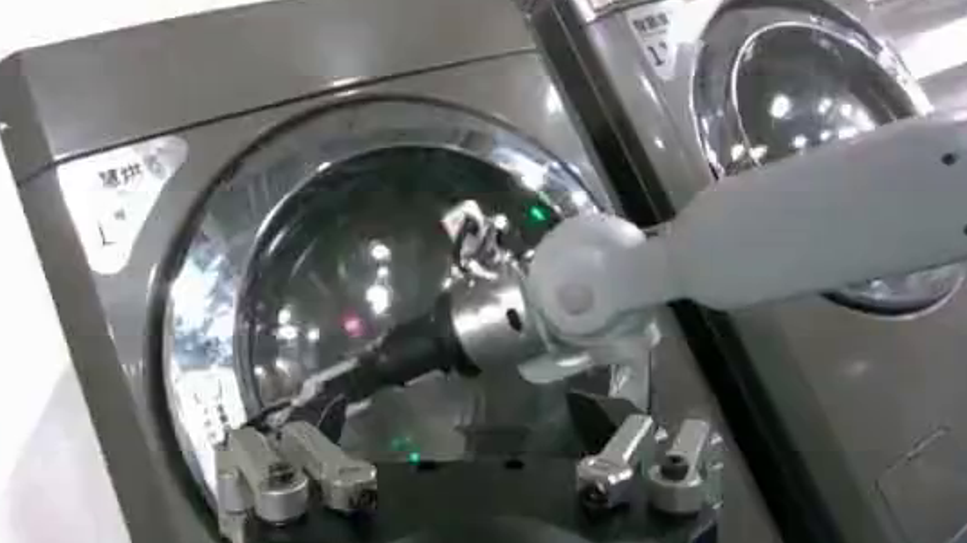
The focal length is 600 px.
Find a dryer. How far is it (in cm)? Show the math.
Location: (251, 147)
Edge pixels: (68, 341), (597, 170)
Apparent span = sqrt((597 - 68)^2 + (341 - 170)^2) = 556 px
Physical span ≈ 68.4 cm
Distance = focal length * physical span / apparent span = 600 * 68.4 / 556 = 73.8 cm
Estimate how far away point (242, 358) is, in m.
0.58
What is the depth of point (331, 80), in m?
0.75
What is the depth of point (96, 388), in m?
0.58
